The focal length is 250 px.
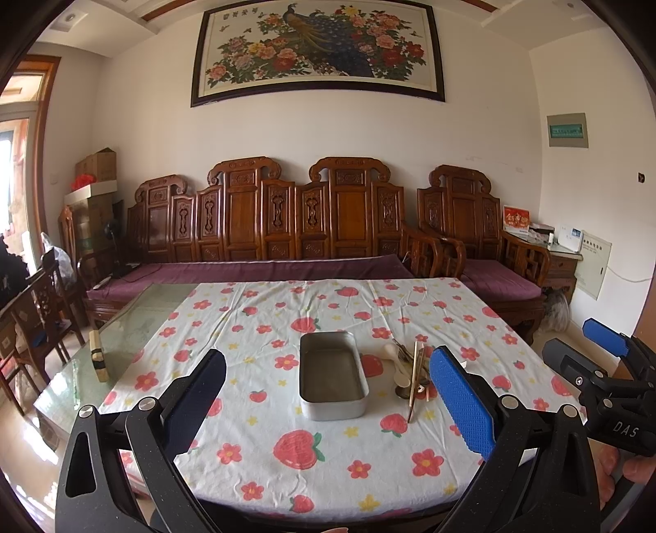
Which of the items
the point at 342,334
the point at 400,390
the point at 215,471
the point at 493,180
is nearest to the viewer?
the point at 215,471

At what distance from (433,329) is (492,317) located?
24.4 cm

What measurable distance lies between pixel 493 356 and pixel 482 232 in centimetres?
135.6

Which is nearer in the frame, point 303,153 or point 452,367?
point 452,367

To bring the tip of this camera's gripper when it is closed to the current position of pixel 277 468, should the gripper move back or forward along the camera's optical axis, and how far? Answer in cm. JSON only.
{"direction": "forward", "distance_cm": 17.4}

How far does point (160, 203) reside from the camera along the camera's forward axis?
59.55 inches

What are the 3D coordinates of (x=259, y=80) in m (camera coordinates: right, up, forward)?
(-0.459, 1.346, 1.267)

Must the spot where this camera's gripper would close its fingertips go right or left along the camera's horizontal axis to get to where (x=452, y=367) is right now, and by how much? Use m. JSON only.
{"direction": "right", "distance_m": 0.052}

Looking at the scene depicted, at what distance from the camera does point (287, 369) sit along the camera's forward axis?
52.7cm

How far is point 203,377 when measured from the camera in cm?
8.9

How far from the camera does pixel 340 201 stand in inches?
60.45

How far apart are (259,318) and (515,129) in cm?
226.3

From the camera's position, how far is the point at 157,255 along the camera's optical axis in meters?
1.57

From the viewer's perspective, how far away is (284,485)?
0.28 meters

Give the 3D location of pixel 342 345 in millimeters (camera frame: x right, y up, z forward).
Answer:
(34, -157, 581)

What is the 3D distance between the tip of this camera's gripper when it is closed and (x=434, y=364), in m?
0.06

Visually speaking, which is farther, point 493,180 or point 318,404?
point 493,180

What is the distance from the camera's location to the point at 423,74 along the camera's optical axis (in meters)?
1.23

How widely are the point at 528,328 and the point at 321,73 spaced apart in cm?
210.0

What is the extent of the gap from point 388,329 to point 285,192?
118.3 centimetres

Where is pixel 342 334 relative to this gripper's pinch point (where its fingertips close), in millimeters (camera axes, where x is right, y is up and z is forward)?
(33, -92, 440)

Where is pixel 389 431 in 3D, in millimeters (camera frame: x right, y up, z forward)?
(107, -264, 371)

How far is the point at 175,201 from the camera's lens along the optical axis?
1517 millimetres

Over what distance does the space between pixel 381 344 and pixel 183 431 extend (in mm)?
584

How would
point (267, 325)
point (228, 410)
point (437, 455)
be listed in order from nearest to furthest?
point (437, 455)
point (228, 410)
point (267, 325)

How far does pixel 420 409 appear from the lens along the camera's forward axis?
1.343ft

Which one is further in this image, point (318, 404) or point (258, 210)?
point (258, 210)
